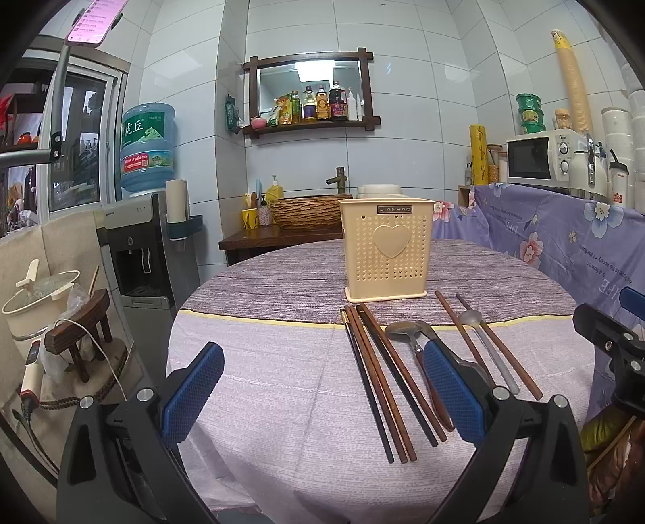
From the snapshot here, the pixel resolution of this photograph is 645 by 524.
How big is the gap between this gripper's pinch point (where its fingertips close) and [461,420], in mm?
83

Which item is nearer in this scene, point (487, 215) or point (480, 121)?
point (487, 215)

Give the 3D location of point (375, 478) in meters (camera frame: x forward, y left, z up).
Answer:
(0.121, -0.036, -0.141)

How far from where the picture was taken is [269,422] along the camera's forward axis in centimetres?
17.7

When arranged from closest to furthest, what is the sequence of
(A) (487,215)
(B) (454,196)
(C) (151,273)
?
1. (C) (151,273)
2. (A) (487,215)
3. (B) (454,196)

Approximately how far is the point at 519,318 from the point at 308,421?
0.320 meters

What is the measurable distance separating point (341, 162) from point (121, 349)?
4.387 ft

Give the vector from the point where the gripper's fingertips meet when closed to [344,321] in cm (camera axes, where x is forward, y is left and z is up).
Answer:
(19.7, -2.9, -3.4)

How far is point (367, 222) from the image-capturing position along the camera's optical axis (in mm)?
338

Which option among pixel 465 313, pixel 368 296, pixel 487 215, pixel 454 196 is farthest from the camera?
pixel 454 196

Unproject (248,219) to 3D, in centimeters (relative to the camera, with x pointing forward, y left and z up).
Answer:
(123.3, 39.3, 26.6)

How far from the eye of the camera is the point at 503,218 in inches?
35.37

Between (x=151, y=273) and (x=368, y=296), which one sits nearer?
(x=368, y=296)

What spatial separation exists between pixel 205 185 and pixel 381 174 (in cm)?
94.9

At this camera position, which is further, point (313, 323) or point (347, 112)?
point (347, 112)

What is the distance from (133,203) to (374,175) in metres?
1.224

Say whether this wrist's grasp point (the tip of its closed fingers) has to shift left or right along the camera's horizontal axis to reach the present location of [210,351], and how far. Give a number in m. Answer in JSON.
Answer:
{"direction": "left", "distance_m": 0.048}

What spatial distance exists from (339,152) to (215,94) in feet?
2.464

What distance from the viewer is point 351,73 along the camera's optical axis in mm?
1130

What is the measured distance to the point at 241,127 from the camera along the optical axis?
1042 millimetres

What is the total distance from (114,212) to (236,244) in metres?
0.572

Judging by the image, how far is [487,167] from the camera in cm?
106.6

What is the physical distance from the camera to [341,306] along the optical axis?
1.242 feet

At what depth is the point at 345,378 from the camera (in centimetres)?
22.8

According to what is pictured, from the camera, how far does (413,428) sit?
159 millimetres

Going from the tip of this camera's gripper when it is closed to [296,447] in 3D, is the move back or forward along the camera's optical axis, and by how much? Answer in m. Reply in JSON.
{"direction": "forward", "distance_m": 0.022}

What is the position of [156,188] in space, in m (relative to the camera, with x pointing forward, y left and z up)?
(0.823, 0.701, 0.345)
